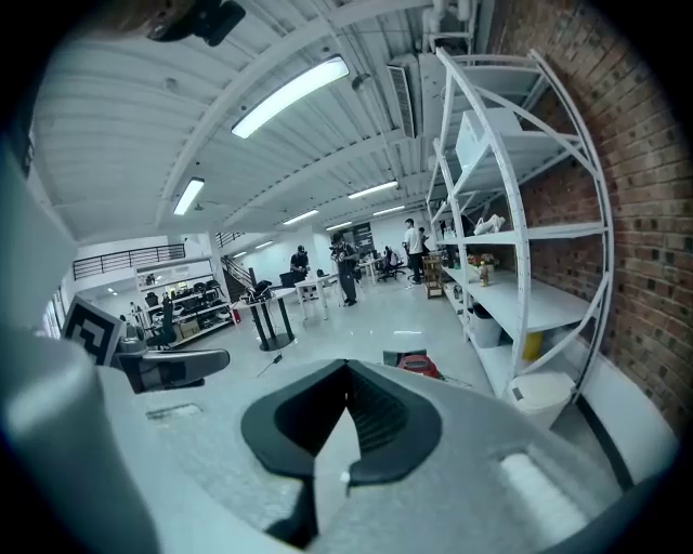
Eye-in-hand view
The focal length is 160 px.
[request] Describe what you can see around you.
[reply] I'm in a large, bright indoor workspace with a white ceiling, long strip lights and a shiny pale floor. A white shelf unit stands on the right, with more shelving on the left and several people among tables towards the back. A red and dark object sits on the floor just beyond my gripper.
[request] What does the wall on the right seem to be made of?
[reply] Reddish-brown brick
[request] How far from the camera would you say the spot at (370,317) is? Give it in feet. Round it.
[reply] 9
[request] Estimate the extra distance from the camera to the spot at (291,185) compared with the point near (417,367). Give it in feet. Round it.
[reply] 7
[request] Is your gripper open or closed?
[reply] The gripper's fingertips look closed or nearly closed.
